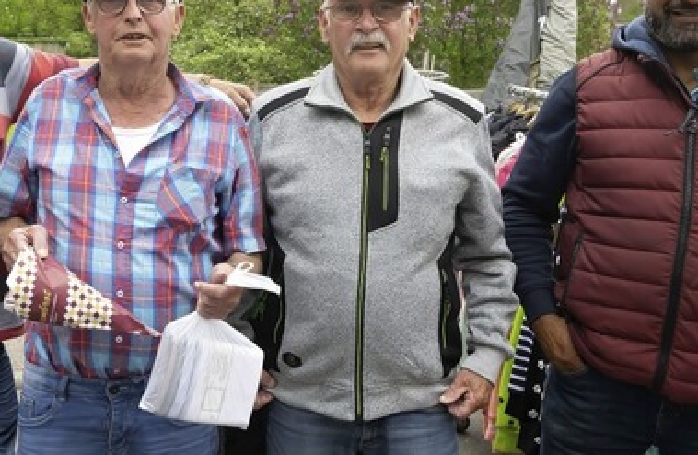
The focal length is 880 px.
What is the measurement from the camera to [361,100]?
7.15 ft

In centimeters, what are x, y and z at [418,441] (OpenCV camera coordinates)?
(17, 52, 218)

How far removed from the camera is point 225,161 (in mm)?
2092

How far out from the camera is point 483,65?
10.4 metres

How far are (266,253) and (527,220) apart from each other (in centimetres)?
74

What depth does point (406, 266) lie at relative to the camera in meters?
2.09

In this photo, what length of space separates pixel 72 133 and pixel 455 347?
3.47 ft

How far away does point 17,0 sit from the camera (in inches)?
1171

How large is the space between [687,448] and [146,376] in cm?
136

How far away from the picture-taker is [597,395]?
2.34 m

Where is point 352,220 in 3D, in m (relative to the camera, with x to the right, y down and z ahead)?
(0.01, -0.02, 2.08)

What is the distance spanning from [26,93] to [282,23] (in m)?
9.62

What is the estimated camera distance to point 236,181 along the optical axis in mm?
2114

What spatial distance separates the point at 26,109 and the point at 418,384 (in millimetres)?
1159

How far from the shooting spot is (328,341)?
6.92ft

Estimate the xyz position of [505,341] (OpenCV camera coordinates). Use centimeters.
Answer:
(39, 28, 225)

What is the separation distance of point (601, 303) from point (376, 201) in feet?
2.11

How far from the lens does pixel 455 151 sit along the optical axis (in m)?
2.15
